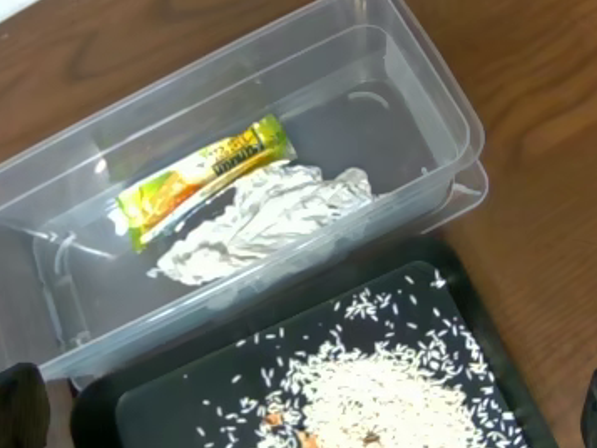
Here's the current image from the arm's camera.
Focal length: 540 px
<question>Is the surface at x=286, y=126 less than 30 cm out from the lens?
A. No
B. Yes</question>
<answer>A</answer>
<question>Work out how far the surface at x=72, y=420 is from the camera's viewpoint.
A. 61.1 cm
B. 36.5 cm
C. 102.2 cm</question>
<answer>B</answer>
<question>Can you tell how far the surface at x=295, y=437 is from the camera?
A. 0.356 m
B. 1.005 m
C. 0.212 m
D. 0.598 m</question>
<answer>A</answer>
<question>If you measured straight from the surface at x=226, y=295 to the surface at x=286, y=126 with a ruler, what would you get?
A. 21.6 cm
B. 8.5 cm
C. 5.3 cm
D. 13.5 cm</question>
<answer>D</answer>
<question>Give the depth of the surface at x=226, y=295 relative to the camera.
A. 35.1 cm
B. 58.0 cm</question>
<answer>A</answer>
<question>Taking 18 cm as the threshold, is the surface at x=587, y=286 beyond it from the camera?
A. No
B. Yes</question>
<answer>B</answer>
